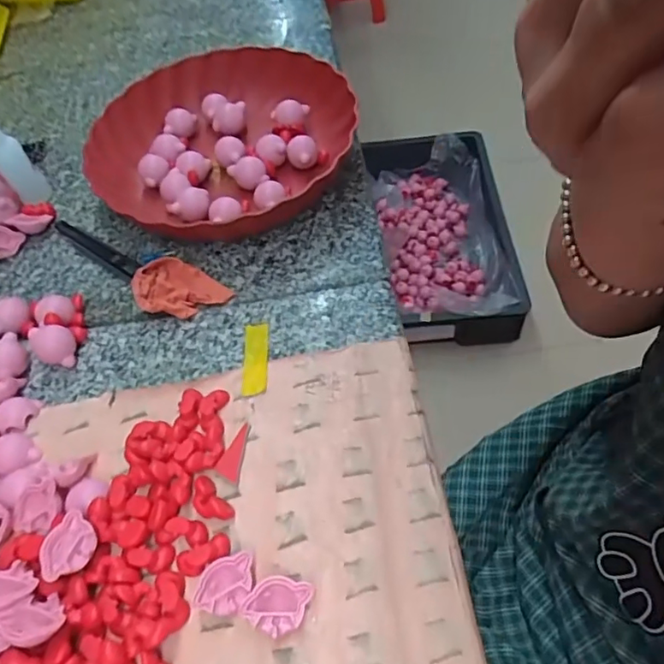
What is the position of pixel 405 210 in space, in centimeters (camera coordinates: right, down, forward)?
(19.7, -32.8, 146.8)

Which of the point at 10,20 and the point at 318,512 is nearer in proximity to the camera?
the point at 318,512

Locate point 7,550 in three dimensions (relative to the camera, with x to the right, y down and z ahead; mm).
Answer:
(-194, 131, 326)

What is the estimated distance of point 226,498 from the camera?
337 mm

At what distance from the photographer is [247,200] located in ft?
1.576

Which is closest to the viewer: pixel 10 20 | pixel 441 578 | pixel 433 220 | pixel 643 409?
pixel 643 409

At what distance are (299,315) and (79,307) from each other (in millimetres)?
182

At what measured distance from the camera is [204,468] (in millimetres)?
342

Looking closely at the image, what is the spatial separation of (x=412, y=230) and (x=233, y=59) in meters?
0.886

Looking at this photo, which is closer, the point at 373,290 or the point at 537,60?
the point at 537,60

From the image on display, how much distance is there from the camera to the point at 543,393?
1.230 meters

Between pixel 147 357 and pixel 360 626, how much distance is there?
0.242m

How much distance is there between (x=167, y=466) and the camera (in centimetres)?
33.4

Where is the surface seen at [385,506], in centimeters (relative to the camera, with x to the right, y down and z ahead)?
(3.2, 10.4, 32.6)

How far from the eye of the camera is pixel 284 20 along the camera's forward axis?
70.0cm

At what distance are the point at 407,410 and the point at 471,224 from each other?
113.4 cm

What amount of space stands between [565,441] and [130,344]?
34.4 centimetres

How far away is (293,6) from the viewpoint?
0.735 m

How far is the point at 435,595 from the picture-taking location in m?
0.296

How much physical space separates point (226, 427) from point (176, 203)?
8.55 inches

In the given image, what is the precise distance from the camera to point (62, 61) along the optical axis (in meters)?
0.722

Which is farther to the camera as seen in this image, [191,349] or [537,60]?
[191,349]

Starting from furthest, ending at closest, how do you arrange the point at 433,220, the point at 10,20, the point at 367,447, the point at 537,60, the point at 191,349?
the point at 433,220 > the point at 10,20 > the point at 191,349 > the point at 367,447 > the point at 537,60
